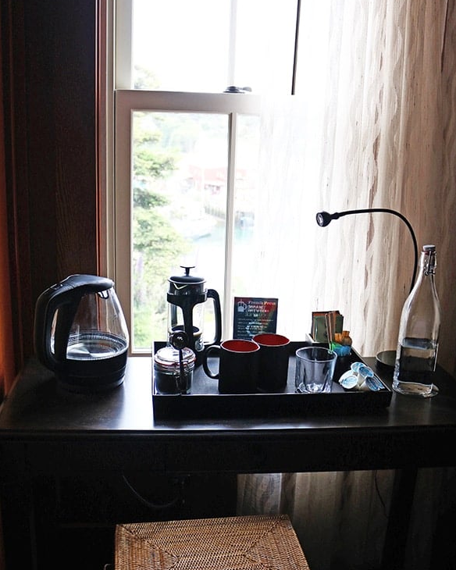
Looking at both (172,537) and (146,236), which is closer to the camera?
(172,537)

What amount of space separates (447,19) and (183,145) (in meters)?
0.76

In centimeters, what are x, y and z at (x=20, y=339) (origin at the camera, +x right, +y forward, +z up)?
(-53, 159, -14)

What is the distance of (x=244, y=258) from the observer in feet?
6.09

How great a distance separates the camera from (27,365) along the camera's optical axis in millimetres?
1528

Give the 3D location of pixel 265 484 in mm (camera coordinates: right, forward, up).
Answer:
(108, 1781, -571)

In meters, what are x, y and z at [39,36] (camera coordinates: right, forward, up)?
(-0.45, 1.52, 0.60)

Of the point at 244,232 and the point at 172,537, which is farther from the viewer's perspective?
the point at 244,232

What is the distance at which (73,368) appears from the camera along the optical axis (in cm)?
137

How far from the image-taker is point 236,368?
1.36 m

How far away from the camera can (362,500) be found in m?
1.84

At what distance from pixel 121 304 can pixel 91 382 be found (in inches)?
18.6

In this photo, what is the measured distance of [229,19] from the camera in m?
1.75

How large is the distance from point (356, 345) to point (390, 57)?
77 cm

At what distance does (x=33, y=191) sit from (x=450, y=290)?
44.9 inches

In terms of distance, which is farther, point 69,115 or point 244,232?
point 244,232

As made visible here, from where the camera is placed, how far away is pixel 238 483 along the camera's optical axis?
1835 mm

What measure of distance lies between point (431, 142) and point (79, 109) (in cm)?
91

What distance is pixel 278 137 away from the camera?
1.65m

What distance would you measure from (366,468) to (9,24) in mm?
1302

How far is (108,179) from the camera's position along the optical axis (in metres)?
1.75
